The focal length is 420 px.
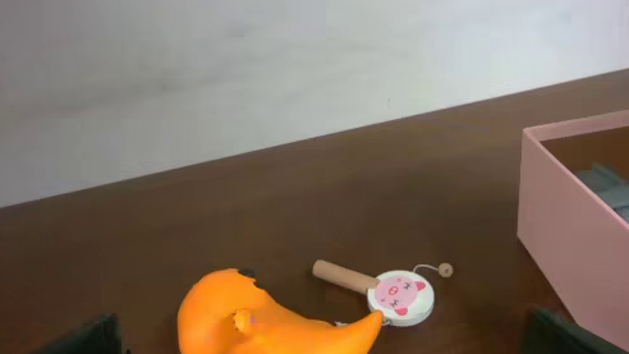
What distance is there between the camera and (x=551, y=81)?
24.33 inches

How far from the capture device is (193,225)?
480 mm

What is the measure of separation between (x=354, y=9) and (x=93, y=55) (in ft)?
1.148

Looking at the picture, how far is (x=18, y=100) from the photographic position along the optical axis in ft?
1.885

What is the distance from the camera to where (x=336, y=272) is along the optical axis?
0.344m

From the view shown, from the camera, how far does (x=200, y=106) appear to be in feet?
1.954

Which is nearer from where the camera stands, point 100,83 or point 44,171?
point 100,83

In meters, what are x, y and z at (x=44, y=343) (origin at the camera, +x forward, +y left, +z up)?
(0.362, 0.235, -0.145)

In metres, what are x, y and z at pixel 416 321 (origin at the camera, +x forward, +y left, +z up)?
(0.296, -0.074, -0.105)

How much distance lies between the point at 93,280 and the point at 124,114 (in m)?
0.258

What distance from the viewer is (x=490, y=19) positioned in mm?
572

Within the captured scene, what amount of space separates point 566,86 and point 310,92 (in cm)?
38.6

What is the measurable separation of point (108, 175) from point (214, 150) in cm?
16.5

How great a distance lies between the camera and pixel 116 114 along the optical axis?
59.2cm

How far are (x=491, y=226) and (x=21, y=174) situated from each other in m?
0.646

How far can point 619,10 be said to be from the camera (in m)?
0.579

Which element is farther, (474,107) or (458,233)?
(474,107)

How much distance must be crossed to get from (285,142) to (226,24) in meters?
0.182

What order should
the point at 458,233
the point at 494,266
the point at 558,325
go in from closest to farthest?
the point at 558,325, the point at 494,266, the point at 458,233

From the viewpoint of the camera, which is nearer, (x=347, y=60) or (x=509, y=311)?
(x=509, y=311)

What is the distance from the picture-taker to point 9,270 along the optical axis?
479mm

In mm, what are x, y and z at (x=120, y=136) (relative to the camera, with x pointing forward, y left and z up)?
(606, 278, 59)

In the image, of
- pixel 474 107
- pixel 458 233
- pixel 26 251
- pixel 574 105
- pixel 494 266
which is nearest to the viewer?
pixel 494 266
